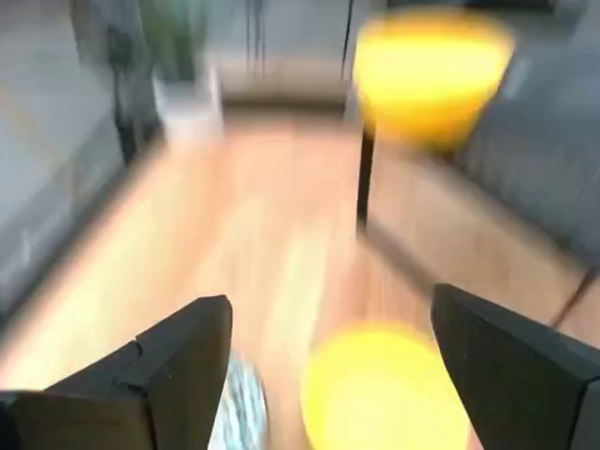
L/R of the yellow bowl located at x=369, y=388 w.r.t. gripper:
right
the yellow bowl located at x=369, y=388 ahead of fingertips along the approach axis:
17.0 centimeters
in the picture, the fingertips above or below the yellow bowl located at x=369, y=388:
above
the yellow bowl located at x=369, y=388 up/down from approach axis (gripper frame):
down 18.0 centimeters
